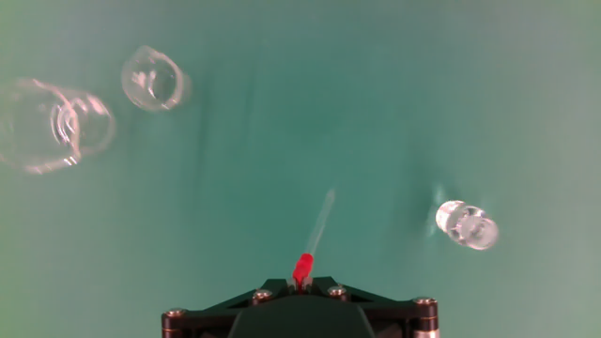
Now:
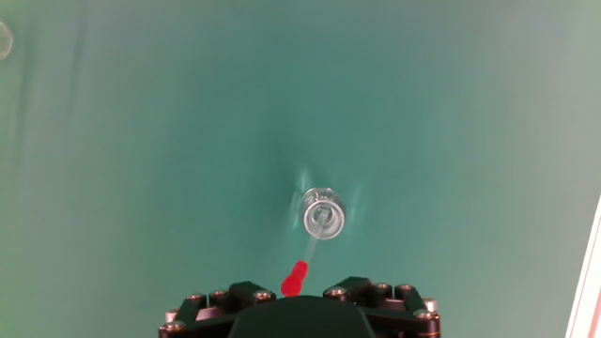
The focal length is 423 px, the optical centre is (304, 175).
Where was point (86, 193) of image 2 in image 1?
[227, 196]
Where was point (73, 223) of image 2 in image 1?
[217, 221]
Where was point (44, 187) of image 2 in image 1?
[192, 192]
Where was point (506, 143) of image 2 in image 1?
[581, 138]
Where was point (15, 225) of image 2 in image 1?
[168, 225]
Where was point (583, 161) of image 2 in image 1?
out of view
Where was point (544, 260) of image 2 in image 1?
out of view
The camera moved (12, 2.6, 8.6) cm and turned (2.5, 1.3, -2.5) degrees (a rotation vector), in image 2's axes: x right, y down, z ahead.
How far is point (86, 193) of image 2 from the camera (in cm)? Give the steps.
Same point in image 1: (227, 196)
Lens distortion: small
Without the rotation = (227, 196) rotated by (-2.5, -1.3, 2.5) degrees = (216, 211)
Parallax in x = 216 - 86 = 130 px
Pixels from centre = 216 - 304 = -88 px
Depth = (focal length * move right - pixels from centre * move ahead) / parallax = (423 * 12 - (-88) * 8.6) / 130 = (5076 - (-756.8)) / 130 = 5832.8 / 130 = 44.9 cm
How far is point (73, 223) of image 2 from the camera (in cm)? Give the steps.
Same point in image 1: (217, 221)
Lens distortion: small
Without the rotation = (217, 221) rotated by (-2.5, -1.3, 2.5) degrees = (204, 236)
Parallax in x = 204 - 73 = 131 px
Pixels from centre = 204 - 304 = -100 px
Depth = (focal length * move right - pixels from centre * move ahead) / parallax = (423 * 12 - (-100) * 8.6) / 131 = (5076 - (-860)) / 131 = 5936 / 131 = 45.3 cm
